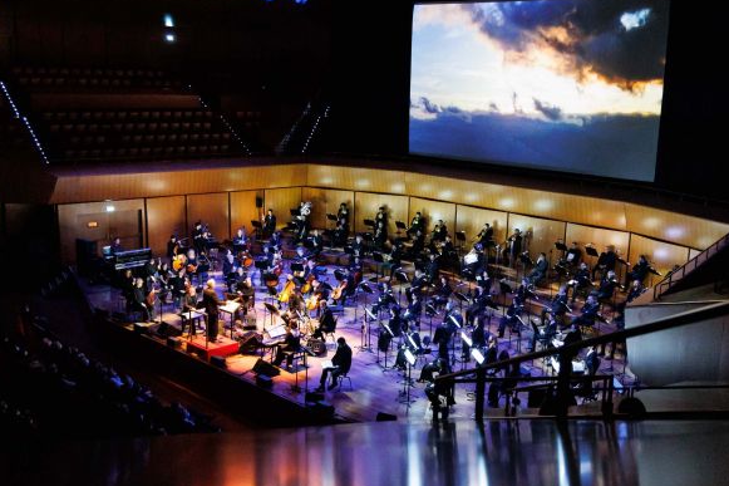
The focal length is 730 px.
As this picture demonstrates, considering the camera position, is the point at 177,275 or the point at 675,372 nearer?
the point at 675,372

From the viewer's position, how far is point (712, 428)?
11.6 ft

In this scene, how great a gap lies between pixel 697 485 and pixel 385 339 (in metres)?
9.07

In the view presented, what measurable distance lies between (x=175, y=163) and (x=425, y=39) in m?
8.03

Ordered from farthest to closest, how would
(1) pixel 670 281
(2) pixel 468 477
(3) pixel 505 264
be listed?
1. (3) pixel 505 264
2. (1) pixel 670 281
3. (2) pixel 468 477

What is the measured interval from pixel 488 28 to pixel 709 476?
18149 millimetres

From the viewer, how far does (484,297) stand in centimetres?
1315

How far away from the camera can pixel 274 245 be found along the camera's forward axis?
1813cm

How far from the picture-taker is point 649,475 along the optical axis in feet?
10.2

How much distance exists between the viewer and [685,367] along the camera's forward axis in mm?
9001

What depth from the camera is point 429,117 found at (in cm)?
2173

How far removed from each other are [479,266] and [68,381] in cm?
891

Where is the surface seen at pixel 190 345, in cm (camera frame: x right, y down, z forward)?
(-309, 183, 1308)

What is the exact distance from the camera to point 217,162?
69.6 ft

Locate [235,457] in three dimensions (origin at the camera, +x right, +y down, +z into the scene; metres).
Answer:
(-0.68, 1.13, 3.87)

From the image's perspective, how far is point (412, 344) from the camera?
1122 centimetres

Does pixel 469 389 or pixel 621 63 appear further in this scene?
pixel 621 63

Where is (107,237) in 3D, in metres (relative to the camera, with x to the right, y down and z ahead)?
(-6.88, -0.13, 19.83)

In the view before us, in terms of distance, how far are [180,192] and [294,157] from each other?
148 inches

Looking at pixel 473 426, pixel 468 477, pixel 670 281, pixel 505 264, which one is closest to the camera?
pixel 468 477

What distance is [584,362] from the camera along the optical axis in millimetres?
10693

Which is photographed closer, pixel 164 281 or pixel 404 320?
pixel 404 320

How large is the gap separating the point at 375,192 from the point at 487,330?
9121 millimetres
